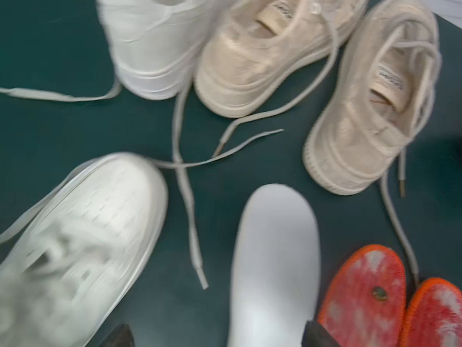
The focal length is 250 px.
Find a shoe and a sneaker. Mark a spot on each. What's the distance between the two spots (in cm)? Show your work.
Shoe: pixel (277, 255), depth: about 23.8 cm
Sneaker: pixel (382, 53), depth: about 23.5 cm
Offset across the image: about 20.0 cm
Depth offset = 23.8 - 23.5 = 0.3 cm
Distance = sqrt(offset across the image^2 + depth offset^2) = sqrt(20.0^2 + 0.3^2) = 20.0 cm
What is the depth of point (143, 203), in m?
0.194
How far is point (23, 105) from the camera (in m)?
0.267
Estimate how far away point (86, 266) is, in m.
0.179
